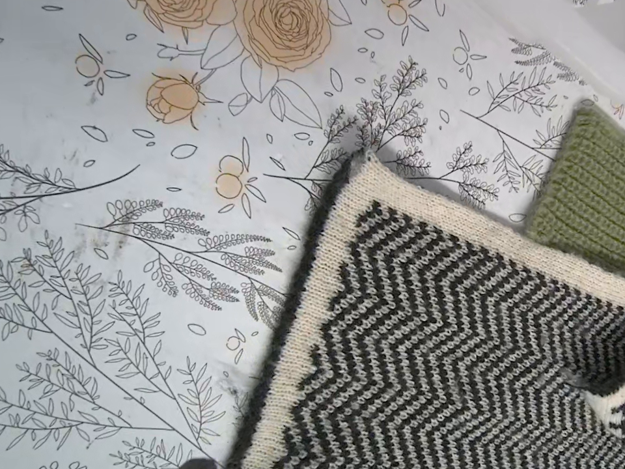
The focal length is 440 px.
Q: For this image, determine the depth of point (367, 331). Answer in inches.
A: 8.8 inches
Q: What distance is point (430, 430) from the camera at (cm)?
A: 23.9 centimetres
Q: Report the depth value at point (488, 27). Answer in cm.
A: 20.5 centimetres
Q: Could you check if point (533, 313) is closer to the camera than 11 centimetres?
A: Nope
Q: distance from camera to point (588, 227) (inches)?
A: 9.1 inches
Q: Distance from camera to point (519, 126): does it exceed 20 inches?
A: Nope
